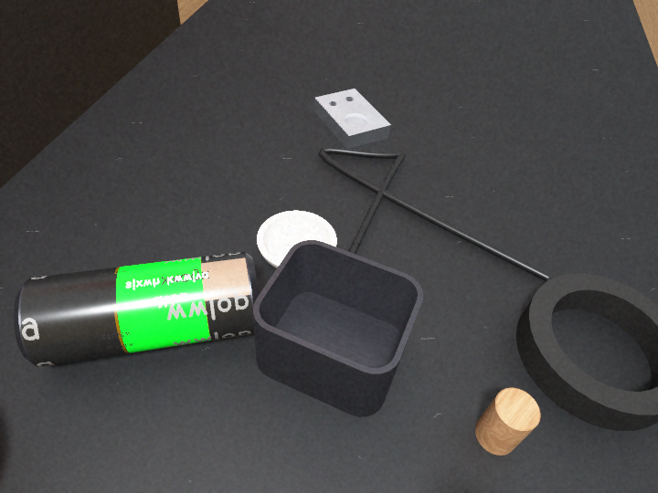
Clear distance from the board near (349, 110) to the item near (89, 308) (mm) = 184
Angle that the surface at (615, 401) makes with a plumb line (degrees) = 90
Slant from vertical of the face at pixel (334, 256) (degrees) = 0
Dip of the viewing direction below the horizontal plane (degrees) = 48
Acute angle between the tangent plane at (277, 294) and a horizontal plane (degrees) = 90
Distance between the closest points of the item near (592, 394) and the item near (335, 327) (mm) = 78
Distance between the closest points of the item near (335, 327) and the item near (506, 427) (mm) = 55
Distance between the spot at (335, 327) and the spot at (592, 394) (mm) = 161
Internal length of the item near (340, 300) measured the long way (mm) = 80
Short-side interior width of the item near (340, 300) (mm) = 67
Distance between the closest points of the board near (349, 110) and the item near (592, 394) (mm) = 213
